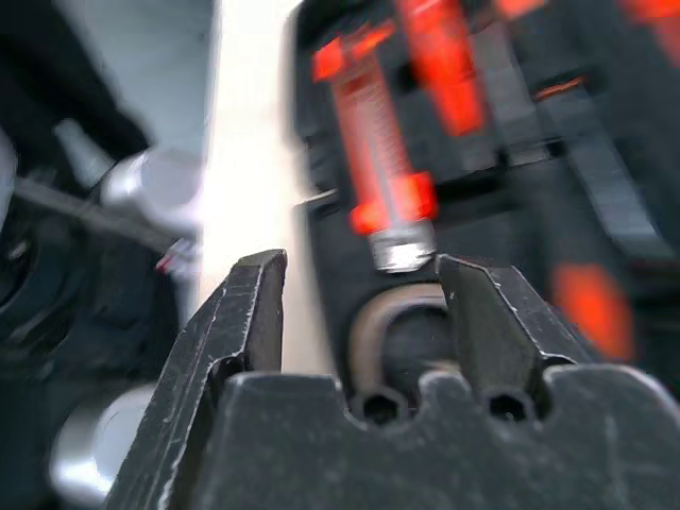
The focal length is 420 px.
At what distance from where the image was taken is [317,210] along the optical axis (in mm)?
191

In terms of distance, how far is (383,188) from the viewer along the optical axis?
0.628ft

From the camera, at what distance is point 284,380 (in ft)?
0.198

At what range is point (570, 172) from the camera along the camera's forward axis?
0.171m

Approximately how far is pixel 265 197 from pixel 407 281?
99mm

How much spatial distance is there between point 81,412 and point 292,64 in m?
0.275

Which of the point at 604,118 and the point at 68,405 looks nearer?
the point at 604,118

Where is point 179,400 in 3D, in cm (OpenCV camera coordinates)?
(-2.2, 2.1, 6.1)

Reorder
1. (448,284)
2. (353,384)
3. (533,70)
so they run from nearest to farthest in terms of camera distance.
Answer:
(448,284) → (353,384) → (533,70)

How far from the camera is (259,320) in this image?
7.1cm

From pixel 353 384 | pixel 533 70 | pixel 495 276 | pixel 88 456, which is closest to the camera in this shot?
pixel 495 276

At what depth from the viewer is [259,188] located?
236 mm

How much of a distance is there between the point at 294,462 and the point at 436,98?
7.60 inches

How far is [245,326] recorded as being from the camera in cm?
6.6

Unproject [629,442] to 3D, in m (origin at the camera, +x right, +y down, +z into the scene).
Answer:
(0.036, 0.023, 0.050)

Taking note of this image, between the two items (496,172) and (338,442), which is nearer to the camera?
(338,442)

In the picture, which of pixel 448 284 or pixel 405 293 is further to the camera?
pixel 405 293

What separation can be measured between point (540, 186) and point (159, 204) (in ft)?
1.162

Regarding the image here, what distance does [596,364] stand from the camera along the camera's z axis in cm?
6.1

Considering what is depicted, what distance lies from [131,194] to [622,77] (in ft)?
1.256

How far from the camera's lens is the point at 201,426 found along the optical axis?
0.062 metres

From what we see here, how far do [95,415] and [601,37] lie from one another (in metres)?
0.378

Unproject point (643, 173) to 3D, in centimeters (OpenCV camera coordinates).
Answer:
(11.8, -3.1, 15.7)
